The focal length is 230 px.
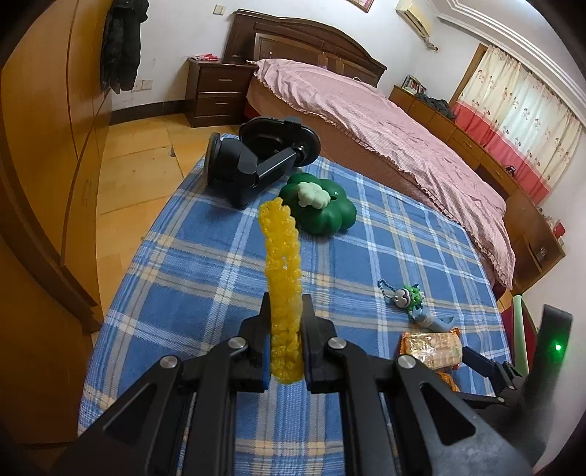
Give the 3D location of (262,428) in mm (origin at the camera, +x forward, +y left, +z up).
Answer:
(115, 19, -129)

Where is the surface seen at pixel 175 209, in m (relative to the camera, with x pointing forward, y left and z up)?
(0.211, 0.119, 0.034)

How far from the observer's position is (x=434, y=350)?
0.561 ft

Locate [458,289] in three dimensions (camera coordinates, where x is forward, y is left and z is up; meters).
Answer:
(0.273, -0.261, -0.073)

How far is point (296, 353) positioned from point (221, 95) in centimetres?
170.9

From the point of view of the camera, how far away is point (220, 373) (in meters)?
0.062

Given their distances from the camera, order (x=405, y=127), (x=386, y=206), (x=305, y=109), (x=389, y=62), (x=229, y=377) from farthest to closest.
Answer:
(x=389, y=62) > (x=405, y=127) > (x=305, y=109) > (x=386, y=206) > (x=229, y=377)

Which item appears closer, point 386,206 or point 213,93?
point 386,206

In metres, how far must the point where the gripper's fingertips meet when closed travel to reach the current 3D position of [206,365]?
0.073

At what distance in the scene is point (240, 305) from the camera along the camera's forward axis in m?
0.173

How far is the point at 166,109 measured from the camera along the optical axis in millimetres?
1397

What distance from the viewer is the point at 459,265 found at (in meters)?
0.316

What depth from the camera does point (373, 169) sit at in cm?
87.4

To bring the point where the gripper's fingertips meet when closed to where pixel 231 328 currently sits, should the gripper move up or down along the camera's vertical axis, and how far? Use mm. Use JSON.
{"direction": "down", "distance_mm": 30}

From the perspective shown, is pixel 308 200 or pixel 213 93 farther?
pixel 213 93

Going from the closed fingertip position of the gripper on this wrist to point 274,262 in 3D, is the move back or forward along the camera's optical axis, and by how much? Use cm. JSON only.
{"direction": "back", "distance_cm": 3.5}

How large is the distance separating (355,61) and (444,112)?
4.723ft

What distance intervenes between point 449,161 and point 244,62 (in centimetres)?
161.1

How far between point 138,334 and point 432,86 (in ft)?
13.433

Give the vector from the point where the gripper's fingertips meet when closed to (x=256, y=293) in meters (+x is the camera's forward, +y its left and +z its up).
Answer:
(0.052, 0.028, -0.008)

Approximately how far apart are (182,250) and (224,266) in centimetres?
4.2

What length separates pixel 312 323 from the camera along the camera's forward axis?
0.094m

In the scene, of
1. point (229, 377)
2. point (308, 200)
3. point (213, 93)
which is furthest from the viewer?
point (213, 93)

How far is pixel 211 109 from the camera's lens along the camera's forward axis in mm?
1357

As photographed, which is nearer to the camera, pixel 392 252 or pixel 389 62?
pixel 392 252

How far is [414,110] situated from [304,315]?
354.1cm

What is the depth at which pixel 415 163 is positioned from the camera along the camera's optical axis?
80.3 cm
